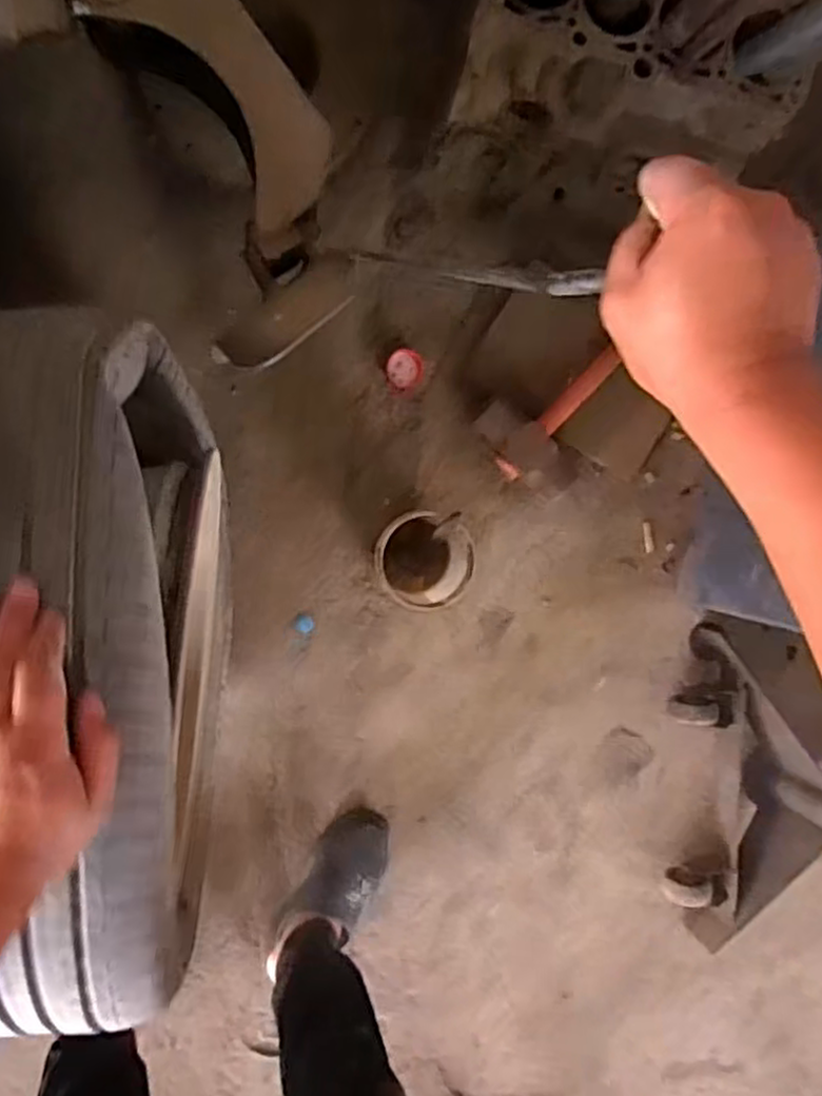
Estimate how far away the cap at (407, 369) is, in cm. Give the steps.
Edges: (404, 347), (404, 391)
Physical size ≈ 6.3 cm
Apparent size = 391 − 347 = 44 px
Focal length ≈ 740 px
Depth = focal length × physical size / apparent size = 740 × 6.3 / 44 = 106.0 cm
